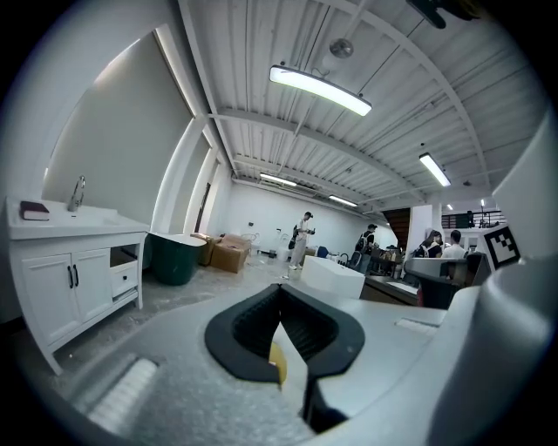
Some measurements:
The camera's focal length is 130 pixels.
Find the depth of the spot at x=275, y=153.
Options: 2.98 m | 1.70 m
2.98 m
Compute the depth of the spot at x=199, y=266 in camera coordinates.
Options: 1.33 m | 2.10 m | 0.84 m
2.10 m
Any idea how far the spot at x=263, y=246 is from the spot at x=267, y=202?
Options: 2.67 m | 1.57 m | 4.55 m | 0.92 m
1.57 m
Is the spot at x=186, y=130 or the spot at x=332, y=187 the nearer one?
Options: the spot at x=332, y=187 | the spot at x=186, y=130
the spot at x=186, y=130
